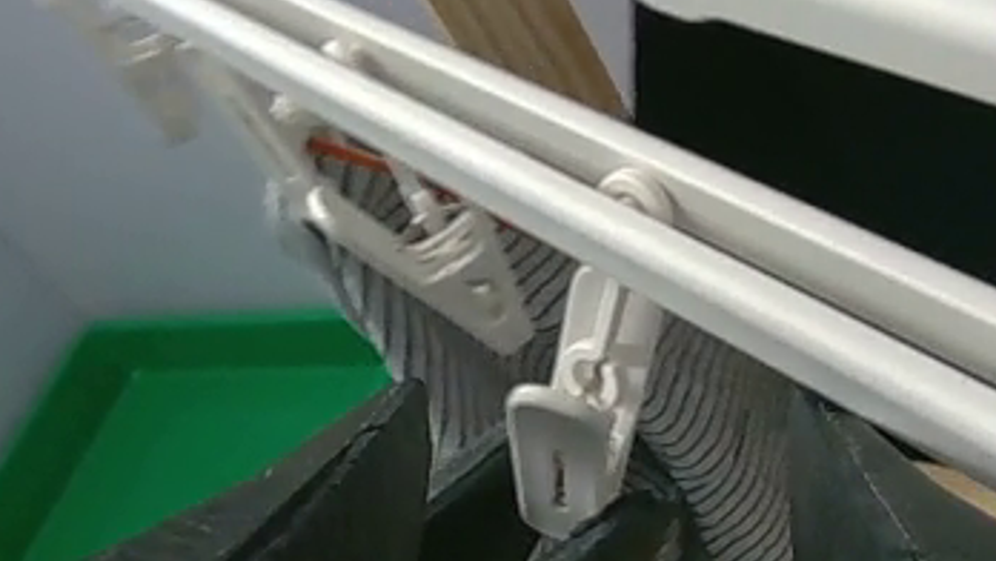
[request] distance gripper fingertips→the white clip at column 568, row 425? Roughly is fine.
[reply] 1 inch
